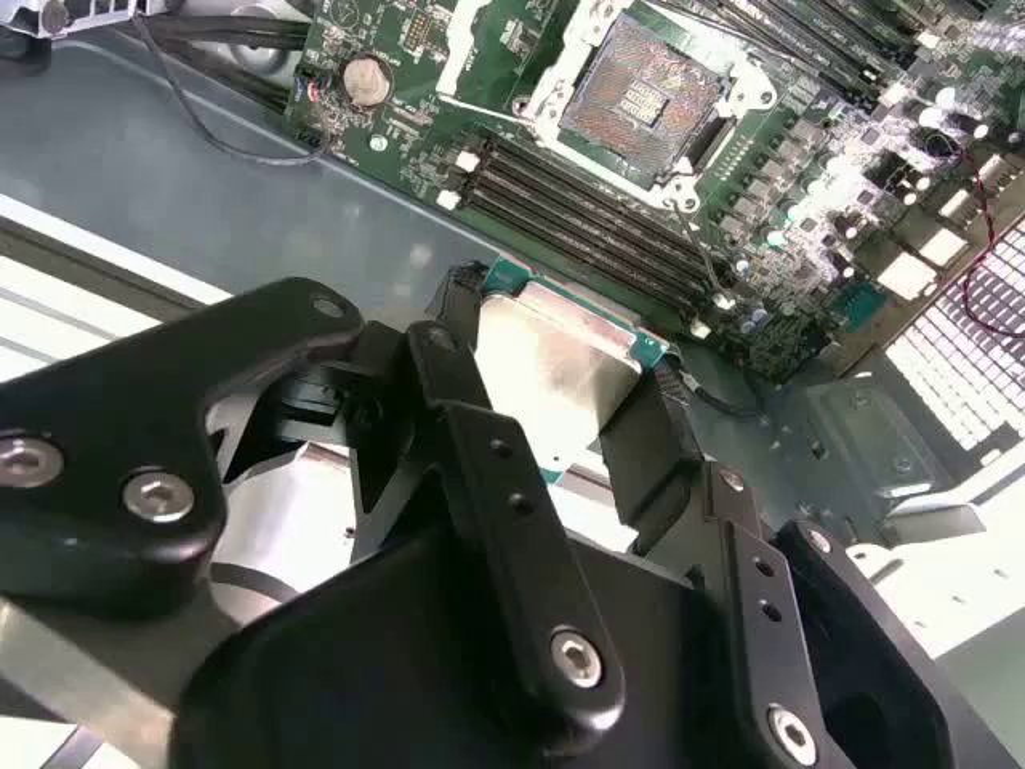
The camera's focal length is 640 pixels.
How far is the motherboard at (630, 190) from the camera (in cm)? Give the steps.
Real span ~ 28.1 cm
Endpoints: (397, 190), (1001, 190)
Span in pixels = 1001 - 397 = 604 px
Distance = focal length * real span / span in pixels = 640 * 28.1 / 604 = 29.8 cm
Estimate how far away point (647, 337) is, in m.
0.158
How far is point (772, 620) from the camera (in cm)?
8.6
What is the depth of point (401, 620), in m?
0.069
